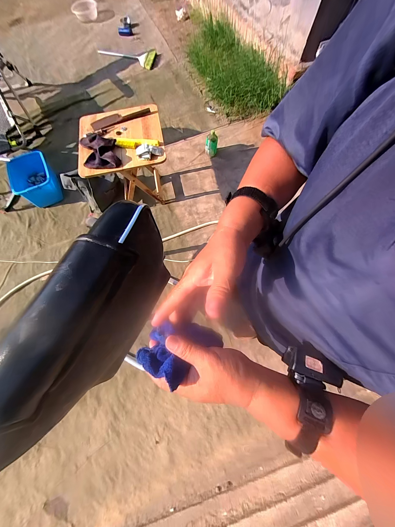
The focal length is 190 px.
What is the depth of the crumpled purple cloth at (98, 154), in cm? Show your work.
Edge pixels: (80, 144), (116, 144)
True span ≈ 20.5 cm
Apparent span = 116 - 80 = 36 px
Depth = focal length * true span / apparent span = 190 * 20.5 / 36 = 108.2 cm
